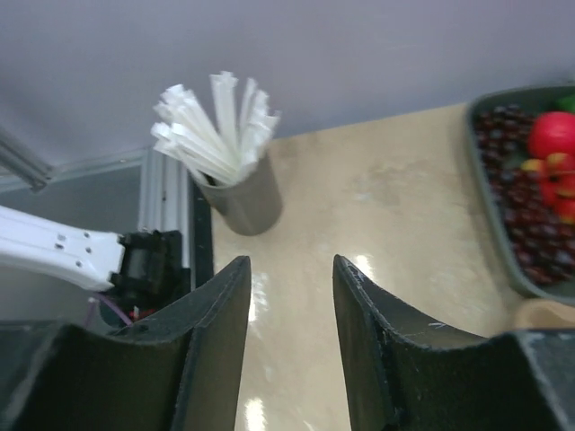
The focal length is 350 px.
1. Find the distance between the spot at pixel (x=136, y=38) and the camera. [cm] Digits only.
49.1
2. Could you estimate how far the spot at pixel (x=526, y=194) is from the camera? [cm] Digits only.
51.9
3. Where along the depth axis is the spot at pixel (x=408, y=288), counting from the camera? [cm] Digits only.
52.0
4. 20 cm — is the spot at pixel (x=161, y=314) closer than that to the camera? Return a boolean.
True
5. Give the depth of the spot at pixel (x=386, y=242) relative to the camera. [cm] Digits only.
55.4
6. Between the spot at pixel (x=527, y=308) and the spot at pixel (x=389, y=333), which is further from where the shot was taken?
spot at pixel (x=527, y=308)
